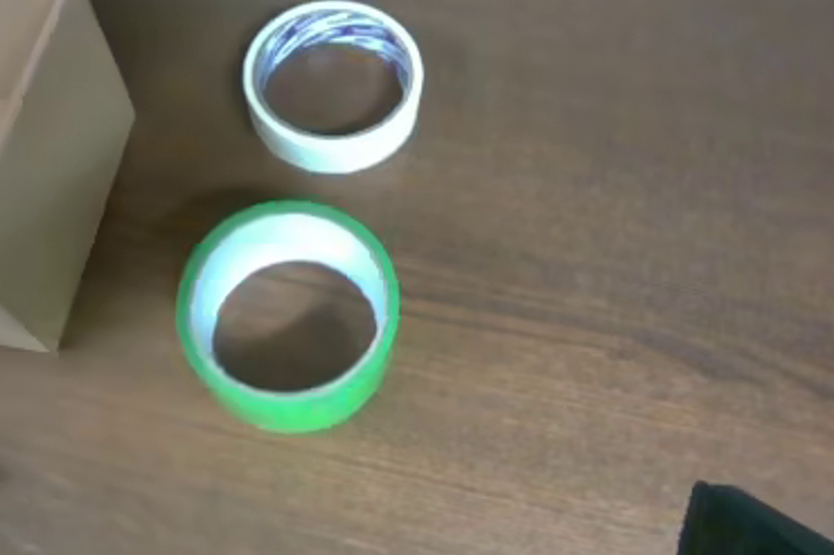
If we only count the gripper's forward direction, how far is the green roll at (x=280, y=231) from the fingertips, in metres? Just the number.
0.220
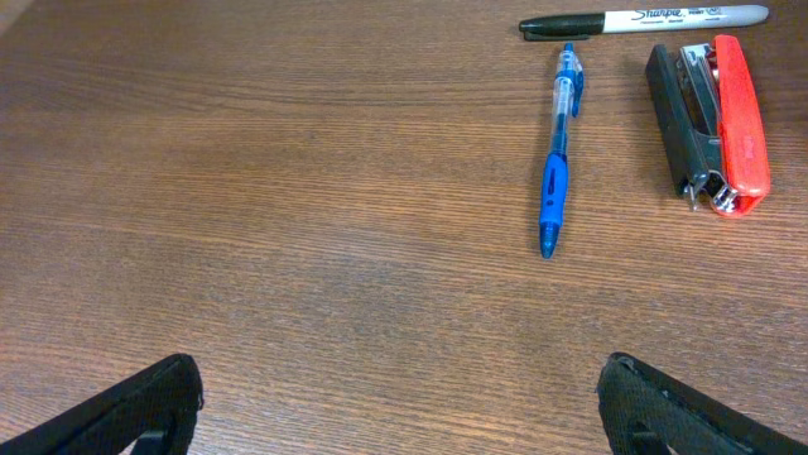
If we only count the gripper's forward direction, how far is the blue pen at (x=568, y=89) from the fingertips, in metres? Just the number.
0.173
